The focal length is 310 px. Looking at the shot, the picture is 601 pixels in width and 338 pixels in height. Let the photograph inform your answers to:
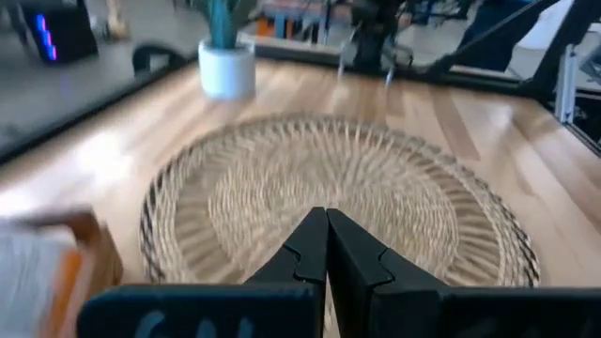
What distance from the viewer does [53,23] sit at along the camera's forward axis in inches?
104.06

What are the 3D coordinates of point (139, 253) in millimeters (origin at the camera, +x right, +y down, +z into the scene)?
(-135, 67, 250)

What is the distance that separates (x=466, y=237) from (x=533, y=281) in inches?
2.36

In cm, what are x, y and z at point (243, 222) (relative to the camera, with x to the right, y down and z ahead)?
(-5.5, 4.8, 28.2)

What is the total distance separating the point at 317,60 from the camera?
0.719 meters

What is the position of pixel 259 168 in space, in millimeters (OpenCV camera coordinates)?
(-50, -3, 354)

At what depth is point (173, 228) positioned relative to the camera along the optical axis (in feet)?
0.886

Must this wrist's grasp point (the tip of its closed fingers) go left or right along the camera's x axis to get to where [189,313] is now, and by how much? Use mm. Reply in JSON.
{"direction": "left", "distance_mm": 23}

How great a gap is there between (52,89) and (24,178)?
9.095 feet

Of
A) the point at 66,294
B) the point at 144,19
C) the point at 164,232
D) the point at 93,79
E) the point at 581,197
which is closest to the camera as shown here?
the point at 66,294

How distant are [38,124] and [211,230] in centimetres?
29.0

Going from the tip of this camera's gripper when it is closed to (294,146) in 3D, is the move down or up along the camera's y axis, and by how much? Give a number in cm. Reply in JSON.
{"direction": "up", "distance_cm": 5.1}

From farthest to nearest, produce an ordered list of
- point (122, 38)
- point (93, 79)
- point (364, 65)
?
point (122, 38), point (93, 79), point (364, 65)

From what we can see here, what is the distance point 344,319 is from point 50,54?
3713 millimetres

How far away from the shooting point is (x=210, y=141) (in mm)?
392

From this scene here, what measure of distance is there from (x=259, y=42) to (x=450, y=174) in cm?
56.9

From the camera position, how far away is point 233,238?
0.267 metres

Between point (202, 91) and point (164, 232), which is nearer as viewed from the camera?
point (164, 232)

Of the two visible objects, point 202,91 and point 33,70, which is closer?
point 202,91

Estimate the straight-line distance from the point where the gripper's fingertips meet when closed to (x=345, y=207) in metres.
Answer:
0.204

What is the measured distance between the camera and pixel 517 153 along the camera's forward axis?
1.441 feet

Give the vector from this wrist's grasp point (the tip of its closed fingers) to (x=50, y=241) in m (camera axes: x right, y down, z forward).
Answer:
(-0.167, 0.025, 0.078)

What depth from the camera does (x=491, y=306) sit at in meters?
0.036

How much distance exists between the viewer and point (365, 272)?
0.064 metres

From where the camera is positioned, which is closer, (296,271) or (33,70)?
(296,271)

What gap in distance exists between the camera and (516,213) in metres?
0.328

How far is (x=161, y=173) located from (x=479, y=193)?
0.355 m
